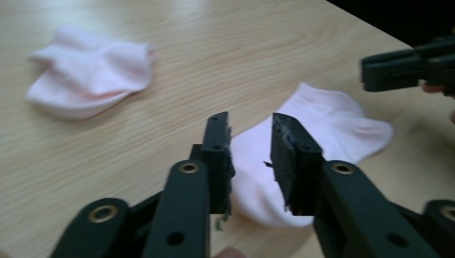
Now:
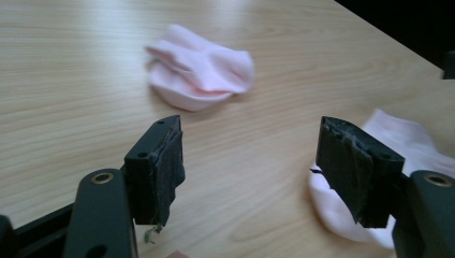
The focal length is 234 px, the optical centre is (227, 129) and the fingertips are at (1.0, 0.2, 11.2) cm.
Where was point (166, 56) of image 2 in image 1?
[47, 64]
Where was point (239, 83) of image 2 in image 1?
[138, 79]
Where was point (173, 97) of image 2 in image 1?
[53, 108]
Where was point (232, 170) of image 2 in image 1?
[120, 177]
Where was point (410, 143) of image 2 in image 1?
[333, 113]
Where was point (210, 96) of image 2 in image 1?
[102, 99]
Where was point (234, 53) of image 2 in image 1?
[132, 48]
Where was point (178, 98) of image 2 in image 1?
[59, 109]
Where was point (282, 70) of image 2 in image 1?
[199, 57]
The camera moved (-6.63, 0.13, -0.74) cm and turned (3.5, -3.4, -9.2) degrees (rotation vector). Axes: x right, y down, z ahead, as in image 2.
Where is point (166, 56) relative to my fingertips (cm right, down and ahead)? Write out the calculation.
In image 1: (47, 64)
Lens distortion: small
Corrected for the turn = (47, 64) rotated by (-3.5, 3.4, 9.2) degrees = (82, 56)
Disparity in x = 82 − 166 = -84 px
Pixels from centre = 82 − 227 = -145 px
Depth = (focal length × move right − pixels from centre × move ahead) ÷ disparity = (234 × (-6.63) − (-145) × (-0.74)) ÷ (-84) = (-1551.42 − 107.3) ÷ (-84) = -1658.72 ÷ (-84) = 19.7 cm
Right of the camera = (x − centre x) × depth ÷ focal length = (166 − 227) × 19.7 ÷ 234 = -5.1 cm
Down from the camera = (y − centre y) × depth ÷ focal length = (56 − 129) × 19.7 ÷ 234 = -6.1 cm
Offset = (right, down, depth) − fingertips = (-5.1, -6.1, 19.7) − (1.0, 0.2, 11.2) = (-6.1, -6.3, 8.5) cm
Is that point where the fingertips would close? no
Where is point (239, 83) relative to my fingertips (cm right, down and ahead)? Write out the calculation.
In image 1: (138, 79)
Lens distortion: small
Corrected for the turn = (138, 79) rotated by (-3.5, 3.4, 9.2) degrees = (162, 83)
Disparity in x = 162 − 239 = -77 px
Pixels from centre = 162 − 227 = -65 px
Depth = (focal length × move right − pixels from centre × move ahead) ÷ disparity = (234 × (-6.63) − (-65) × (-0.74)) ÷ (-77) = (-1551.42 − 48.1) ÷ (-77) = -1599.52 ÷ (-77) = 20.8 cm
Right of the camera = (x − centre x) × depth ÷ focal length = (239 − 227) × 20.8 ÷ 234 = 1.1 cm
Down from the camera = (y − centre y) × depth ÷ focal length = (83 − 129) × 20.8 ÷ 234 = -4.1 cm
Offset = (right, down, depth) − fingertips = (1.1, -4.1, 20.8) − (1.0, 0.2, 11.2) = (0.1, -4.3, 9.6) cm
Is that point where the fingertips would close? no
